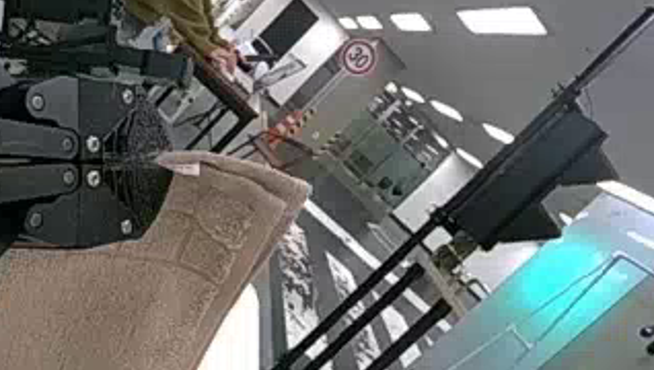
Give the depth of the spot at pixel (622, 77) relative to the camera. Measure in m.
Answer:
3.63
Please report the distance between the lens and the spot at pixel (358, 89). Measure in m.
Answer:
7.45
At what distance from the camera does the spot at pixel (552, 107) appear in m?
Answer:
2.00
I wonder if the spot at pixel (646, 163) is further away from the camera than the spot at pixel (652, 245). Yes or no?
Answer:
yes
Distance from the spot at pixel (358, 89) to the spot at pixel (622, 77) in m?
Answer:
4.32
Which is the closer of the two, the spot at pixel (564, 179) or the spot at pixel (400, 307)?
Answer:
spot at pixel (564, 179)
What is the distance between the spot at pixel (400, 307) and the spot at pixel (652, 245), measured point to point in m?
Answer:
3.61
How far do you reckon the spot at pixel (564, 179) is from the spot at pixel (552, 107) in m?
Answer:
0.33
